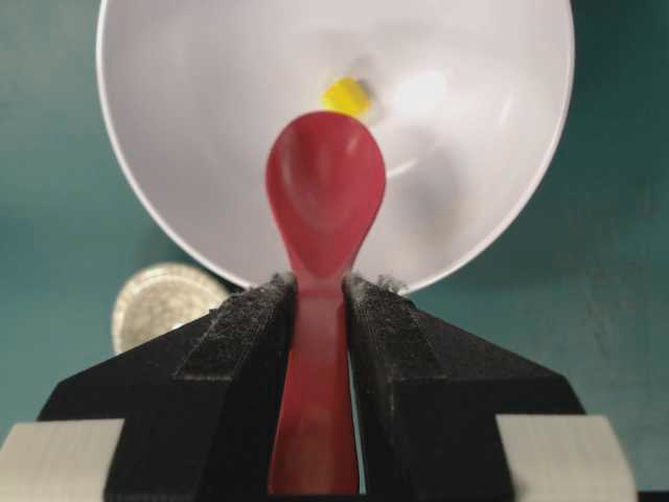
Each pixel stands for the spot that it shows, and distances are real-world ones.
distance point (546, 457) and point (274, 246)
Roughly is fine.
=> about 169 millimeters
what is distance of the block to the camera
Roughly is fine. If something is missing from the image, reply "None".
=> about 241 millimeters
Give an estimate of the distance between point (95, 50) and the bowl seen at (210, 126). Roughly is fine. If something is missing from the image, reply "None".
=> about 83 millimeters
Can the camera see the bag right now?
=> no
